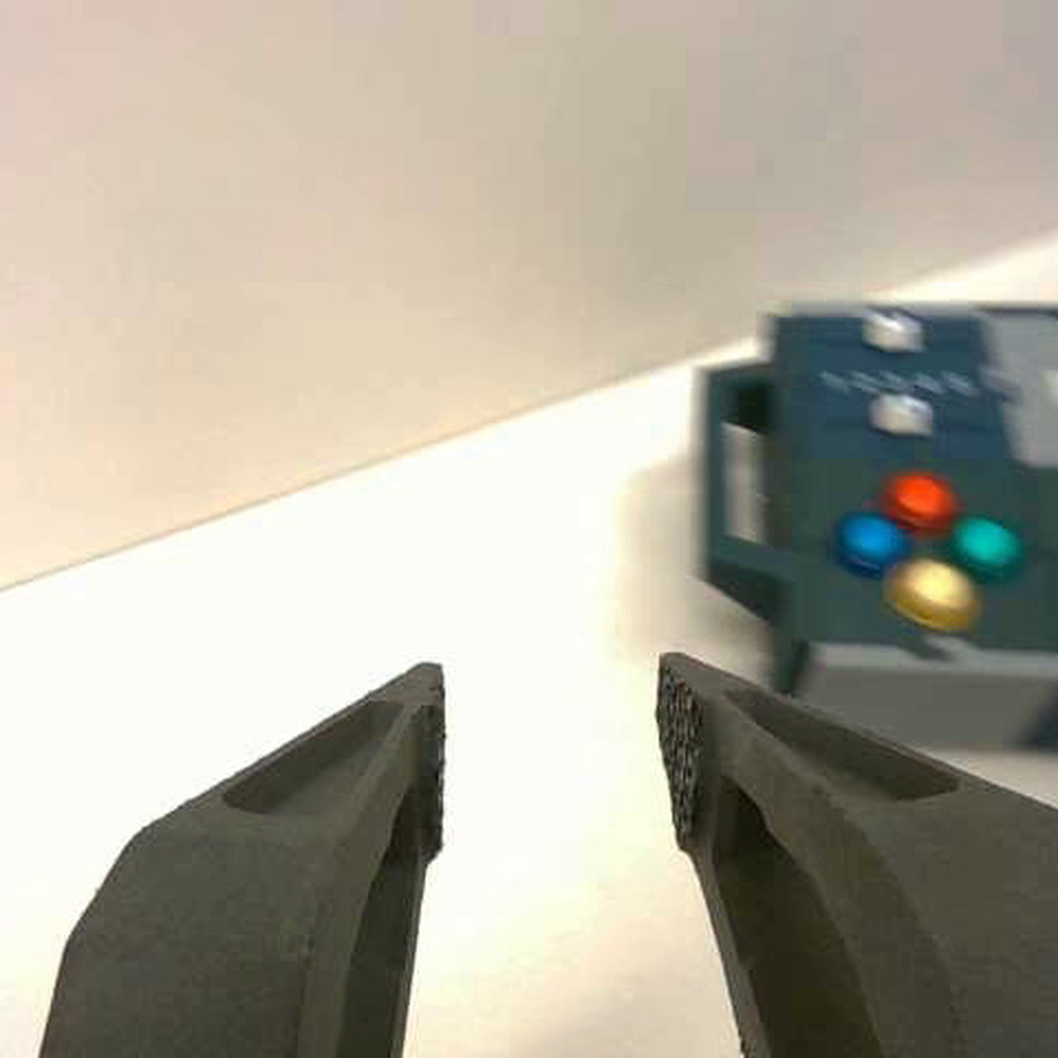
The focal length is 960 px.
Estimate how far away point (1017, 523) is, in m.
0.423
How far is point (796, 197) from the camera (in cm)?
54.3
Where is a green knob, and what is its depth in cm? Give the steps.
Pixel: (988, 549)
Edges: (955, 528), (1015, 568)
Size in pixels = √((1015 - 955)² + (568 - 528)²) = 72 px
Actual size ≈ 2.9 cm
Depth = focal length · actual size / size in pixels = 960 · 2.9 / 72 = 38.7 cm
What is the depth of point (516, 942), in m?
0.426
